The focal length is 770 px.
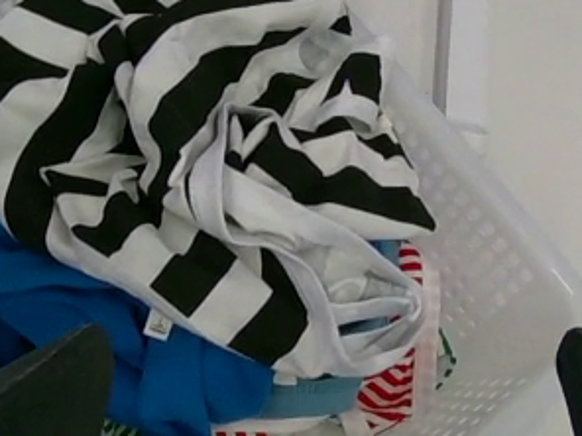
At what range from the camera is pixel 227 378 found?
32.6cm

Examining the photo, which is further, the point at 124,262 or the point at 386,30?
the point at 386,30

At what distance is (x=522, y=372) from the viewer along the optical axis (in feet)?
1.22

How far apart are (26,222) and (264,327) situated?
0.11m

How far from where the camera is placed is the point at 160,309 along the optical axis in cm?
30.6

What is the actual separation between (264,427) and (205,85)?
162 millimetres

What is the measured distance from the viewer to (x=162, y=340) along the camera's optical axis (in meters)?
0.33

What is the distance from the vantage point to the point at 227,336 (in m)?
0.30

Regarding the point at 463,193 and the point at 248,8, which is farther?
the point at 463,193

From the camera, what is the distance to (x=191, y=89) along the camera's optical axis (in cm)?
33.0

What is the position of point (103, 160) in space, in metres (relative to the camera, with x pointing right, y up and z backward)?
(-0.082, 0.025, -0.347)

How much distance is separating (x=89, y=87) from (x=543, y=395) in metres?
0.25

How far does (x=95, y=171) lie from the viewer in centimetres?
34.5

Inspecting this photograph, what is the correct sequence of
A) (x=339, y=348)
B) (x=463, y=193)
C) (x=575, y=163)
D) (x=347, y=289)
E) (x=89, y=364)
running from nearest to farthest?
(x=89, y=364), (x=339, y=348), (x=347, y=289), (x=463, y=193), (x=575, y=163)

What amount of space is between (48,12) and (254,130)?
0.12 metres

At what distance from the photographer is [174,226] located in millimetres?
305

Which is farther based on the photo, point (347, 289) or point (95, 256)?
point (347, 289)

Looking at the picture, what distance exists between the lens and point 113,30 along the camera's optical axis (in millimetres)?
352

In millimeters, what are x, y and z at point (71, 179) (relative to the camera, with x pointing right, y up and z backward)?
(-92, 16, -333)

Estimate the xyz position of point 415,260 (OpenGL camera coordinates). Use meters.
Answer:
(0.070, -0.024, -0.423)

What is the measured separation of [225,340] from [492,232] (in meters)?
0.17

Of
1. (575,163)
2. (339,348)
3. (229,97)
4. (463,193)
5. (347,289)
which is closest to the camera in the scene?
(339,348)

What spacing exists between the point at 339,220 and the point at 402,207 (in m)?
0.04
